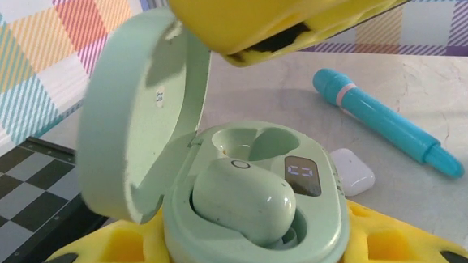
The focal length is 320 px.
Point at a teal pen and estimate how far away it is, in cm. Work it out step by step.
Pixel: (339, 91)
Edge pixels: (315, 73), (461, 176)
Apparent size = √((461 - 315)² + (176 - 73)²) = 179 px
Actual size ≈ 23.4 cm
Distance = focal length × actual size / apparent size = 320 × 23.4 / 179 = 41.8 cm
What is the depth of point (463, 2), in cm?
57.4
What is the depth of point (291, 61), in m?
0.622
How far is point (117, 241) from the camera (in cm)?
6.8
